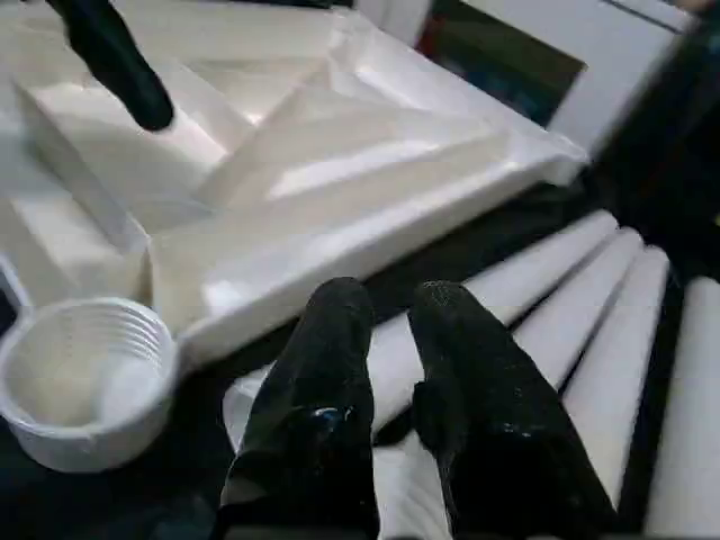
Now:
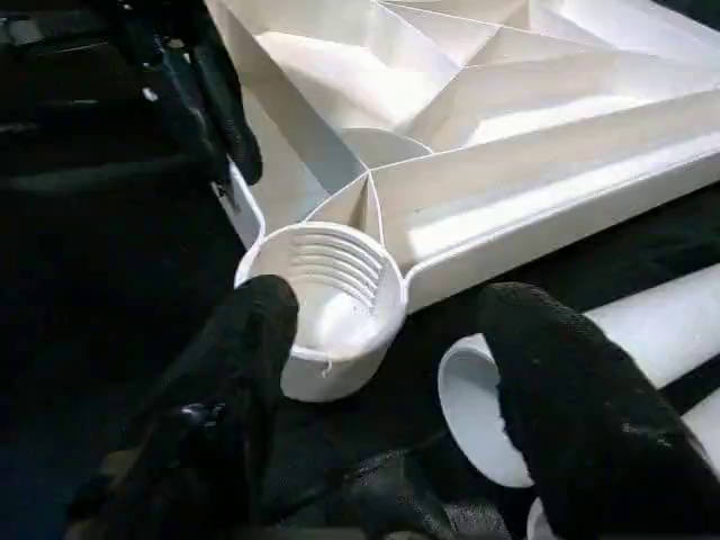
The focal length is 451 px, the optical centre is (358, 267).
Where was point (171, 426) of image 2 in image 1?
on the gripper
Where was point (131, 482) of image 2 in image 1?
on the gripper
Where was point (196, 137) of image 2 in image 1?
out of view
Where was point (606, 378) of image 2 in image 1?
on the gripper
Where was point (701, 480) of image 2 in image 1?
on the gripper
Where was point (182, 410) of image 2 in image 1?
on the gripper
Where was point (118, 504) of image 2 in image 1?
on the gripper
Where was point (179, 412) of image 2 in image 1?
on the gripper
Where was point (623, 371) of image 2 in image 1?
on the gripper
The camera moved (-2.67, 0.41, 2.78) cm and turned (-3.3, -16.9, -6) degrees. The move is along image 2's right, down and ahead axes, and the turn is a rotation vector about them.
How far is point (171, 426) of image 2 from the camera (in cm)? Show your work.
In image 1: it moves with the camera, so can't triangulate
Depth by eye ≈ 6.2 cm
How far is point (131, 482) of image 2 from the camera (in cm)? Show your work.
In image 1: it moves with the camera, so can't triangulate
Depth by eye ≈ 5.6 cm
